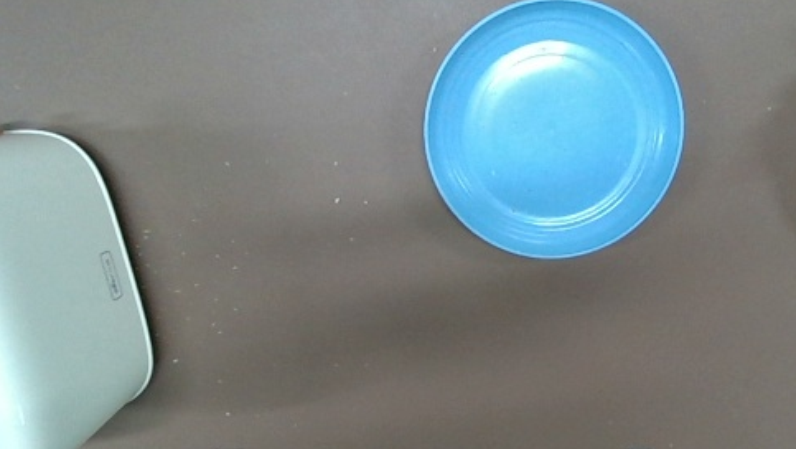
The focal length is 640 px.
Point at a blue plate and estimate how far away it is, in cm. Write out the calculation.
Position in the image: (554, 122)
Endpoints: (426, 127), (683, 127)
Apparent size = 683 - 426 = 257 px
Real size: about 19.7 cm
Distance from the camera = focal length * real size / apparent size = 640 * 19.7 / 257 = 49.1 cm
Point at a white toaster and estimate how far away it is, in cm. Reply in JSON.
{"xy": [48, 354], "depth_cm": 39.9}
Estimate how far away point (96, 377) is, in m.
0.443
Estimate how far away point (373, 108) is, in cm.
50.1
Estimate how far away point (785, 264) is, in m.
0.539
